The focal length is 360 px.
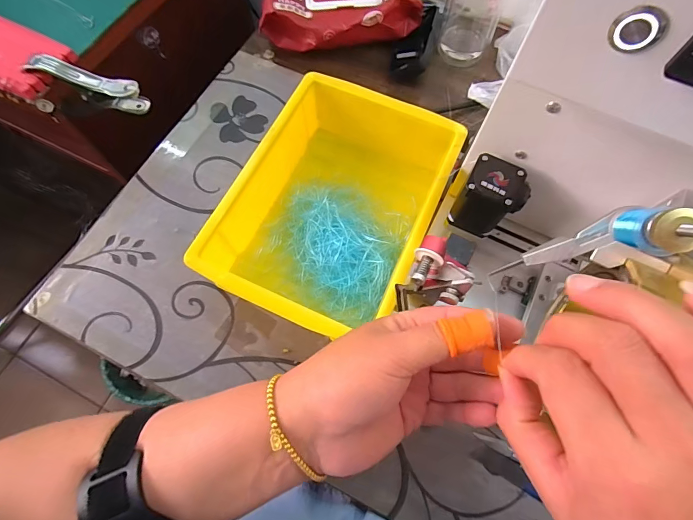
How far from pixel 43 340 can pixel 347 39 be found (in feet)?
4.21

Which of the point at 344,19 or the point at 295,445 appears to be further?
the point at 344,19

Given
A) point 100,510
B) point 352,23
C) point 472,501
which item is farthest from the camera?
point 352,23

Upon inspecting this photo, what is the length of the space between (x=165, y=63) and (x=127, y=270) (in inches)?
12.96

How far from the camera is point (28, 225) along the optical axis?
132.6 centimetres

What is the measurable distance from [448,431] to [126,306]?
0.33 m

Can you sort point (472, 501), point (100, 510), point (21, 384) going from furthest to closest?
point (21, 384) → point (472, 501) → point (100, 510)

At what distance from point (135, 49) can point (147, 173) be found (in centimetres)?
18.4

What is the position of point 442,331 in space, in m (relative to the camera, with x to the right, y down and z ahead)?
(0.051, 0.038, 0.195)

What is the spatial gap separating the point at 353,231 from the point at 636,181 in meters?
0.24

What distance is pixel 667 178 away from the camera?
278 mm

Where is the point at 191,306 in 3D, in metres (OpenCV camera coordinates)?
(-0.156, 0.046, 0.368)

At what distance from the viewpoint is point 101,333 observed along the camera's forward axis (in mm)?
360

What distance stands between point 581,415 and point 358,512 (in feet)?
0.80

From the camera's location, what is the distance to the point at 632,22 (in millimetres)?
170

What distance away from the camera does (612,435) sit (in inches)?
5.21

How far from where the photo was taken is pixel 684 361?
126 mm

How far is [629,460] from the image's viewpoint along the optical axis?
127 mm

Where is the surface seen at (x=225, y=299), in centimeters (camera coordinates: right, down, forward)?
(-12.2, 4.0, 36.7)

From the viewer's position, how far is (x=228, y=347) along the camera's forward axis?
35.4 cm

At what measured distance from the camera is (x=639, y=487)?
0.12 metres

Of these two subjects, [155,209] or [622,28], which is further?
[155,209]

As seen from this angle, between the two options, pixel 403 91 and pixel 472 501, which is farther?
pixel 403 91
